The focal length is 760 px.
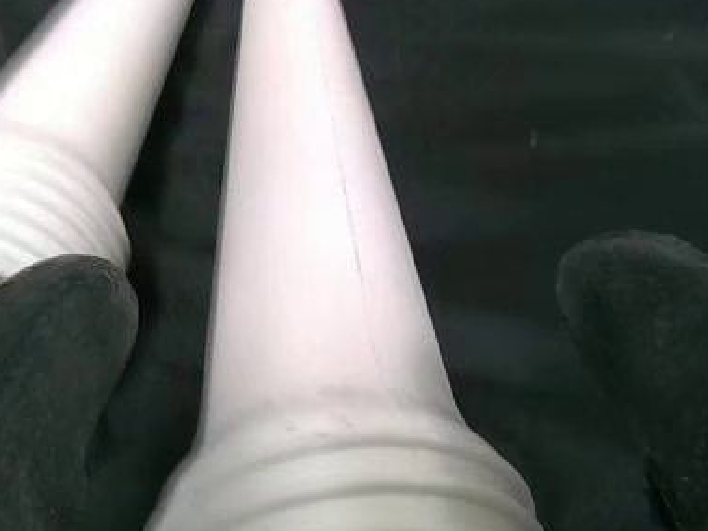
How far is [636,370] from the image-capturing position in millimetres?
88

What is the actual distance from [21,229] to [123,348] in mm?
39

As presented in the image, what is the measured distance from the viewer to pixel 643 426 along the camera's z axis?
90 mm

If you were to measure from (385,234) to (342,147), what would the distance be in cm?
2.5

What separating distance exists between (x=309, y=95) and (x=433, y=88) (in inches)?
3.01

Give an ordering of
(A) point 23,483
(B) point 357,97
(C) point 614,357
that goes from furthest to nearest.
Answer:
(B) point 357,97, (C) point 614,357, (A) point 23,483

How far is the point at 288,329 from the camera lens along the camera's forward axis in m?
0.110

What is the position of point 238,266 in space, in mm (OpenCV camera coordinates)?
(-20, 0, 127)

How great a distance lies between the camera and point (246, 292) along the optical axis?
0.122 metres

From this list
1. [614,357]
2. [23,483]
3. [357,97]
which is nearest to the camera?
[23,483]

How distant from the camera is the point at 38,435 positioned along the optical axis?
6.8cm

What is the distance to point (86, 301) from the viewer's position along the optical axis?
0.082 meters

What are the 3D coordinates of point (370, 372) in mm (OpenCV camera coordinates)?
(2, 14, 100)

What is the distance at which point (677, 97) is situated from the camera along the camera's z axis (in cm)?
22.2

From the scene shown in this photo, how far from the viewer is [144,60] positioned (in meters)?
0.185

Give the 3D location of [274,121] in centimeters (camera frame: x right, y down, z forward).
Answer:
(-1.7, -3.0, 15.4)

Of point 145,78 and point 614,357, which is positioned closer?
point 614,357

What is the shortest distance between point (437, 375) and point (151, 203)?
10.8 cm

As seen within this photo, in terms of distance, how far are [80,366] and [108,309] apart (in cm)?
1.1

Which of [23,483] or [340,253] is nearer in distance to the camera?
[23,483]

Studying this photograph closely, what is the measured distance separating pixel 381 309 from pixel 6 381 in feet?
0.198

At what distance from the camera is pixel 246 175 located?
14.3cm
